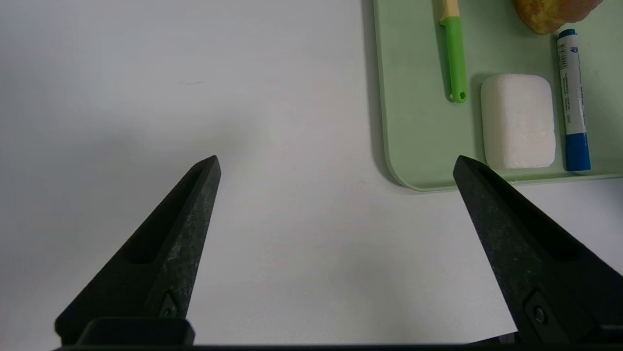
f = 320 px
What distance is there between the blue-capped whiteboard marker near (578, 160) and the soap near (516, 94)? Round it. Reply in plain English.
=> Close to 0.11 metres.
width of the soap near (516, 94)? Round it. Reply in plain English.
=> Around 0.06 metres, I'd say.
